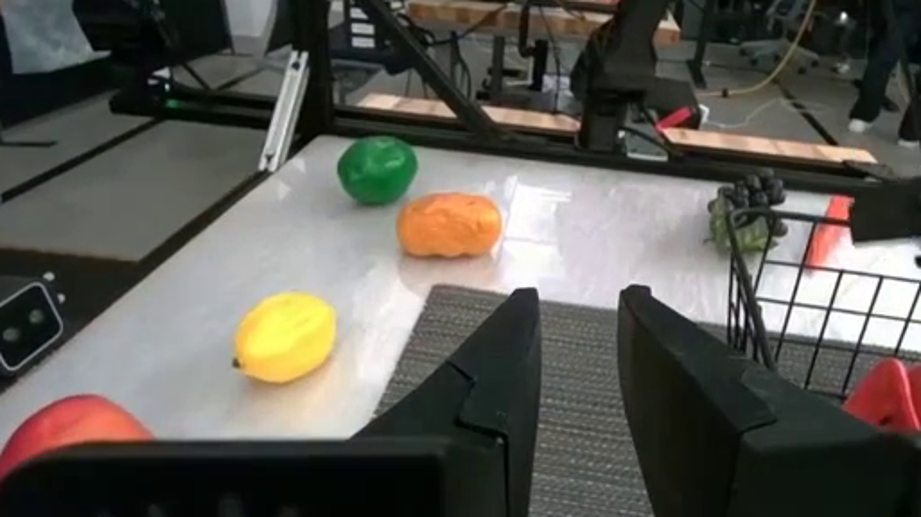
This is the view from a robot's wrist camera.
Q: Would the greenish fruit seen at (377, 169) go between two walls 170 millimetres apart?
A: Yes
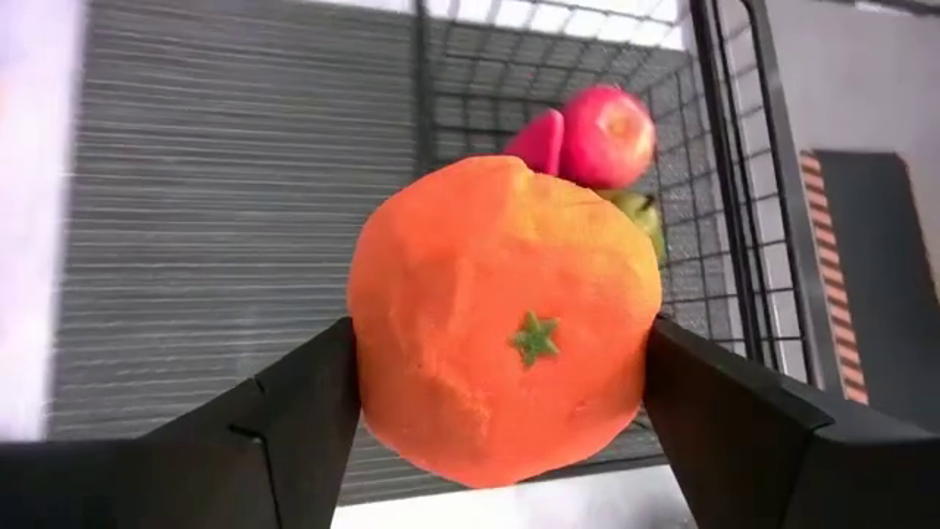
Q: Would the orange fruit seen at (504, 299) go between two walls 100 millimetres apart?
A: Yes
